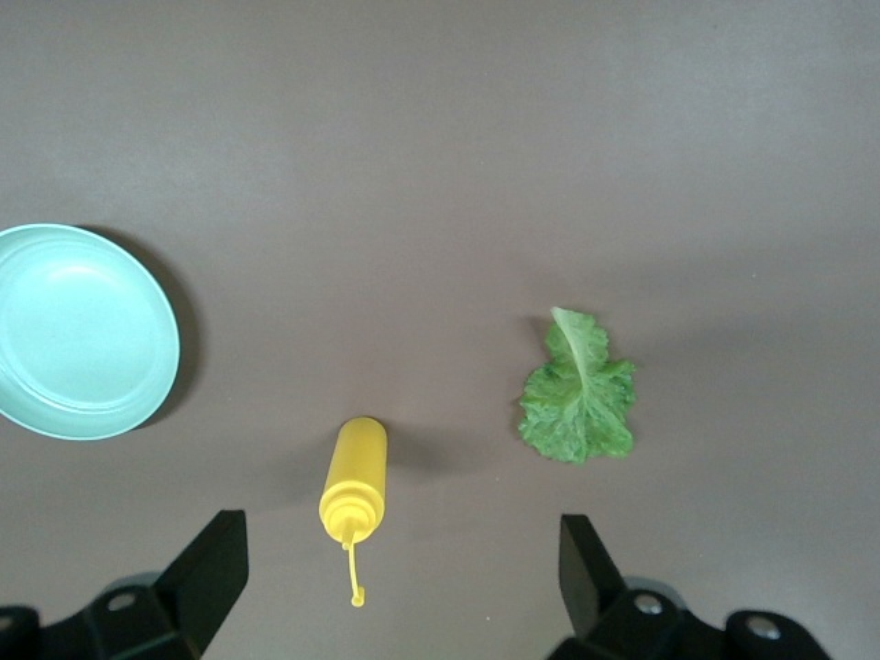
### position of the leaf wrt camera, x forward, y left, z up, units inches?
(19.5, -4.8, -2.6)

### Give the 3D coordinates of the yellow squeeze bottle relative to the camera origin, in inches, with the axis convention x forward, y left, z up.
(14.9, 2.6, -4.8)

